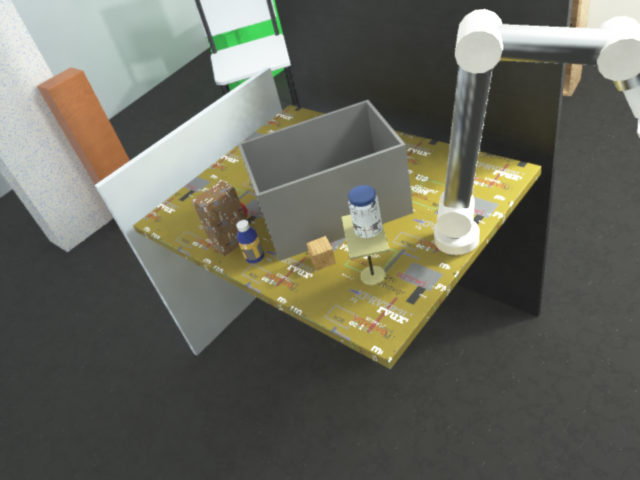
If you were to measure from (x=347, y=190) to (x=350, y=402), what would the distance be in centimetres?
87.7

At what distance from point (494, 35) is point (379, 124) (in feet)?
1.747

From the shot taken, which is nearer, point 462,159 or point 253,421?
point 462,159

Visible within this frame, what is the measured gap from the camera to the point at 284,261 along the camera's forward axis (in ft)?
4.767

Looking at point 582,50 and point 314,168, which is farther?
point 314,168

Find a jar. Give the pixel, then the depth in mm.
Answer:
(365, 211), 1178 mm

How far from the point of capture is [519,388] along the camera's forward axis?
1839mm

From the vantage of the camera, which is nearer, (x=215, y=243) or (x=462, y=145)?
(x=462, y=145)

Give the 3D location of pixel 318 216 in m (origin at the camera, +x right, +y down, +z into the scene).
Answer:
(-0.004, -0.059, 1.404)

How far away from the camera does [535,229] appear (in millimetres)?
1769

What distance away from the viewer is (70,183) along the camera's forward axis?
2.779 meters

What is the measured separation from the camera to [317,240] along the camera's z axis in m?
1.407

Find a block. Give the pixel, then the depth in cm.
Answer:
(321, 253), 137.3 cm

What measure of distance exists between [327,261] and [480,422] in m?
0.821

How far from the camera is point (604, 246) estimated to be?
2208 millimetres

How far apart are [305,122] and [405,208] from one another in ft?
1.177

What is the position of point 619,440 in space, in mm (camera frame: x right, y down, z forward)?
(891, 597, 1655)

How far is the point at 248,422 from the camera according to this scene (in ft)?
6.389

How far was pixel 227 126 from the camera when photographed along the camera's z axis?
6.414 ft
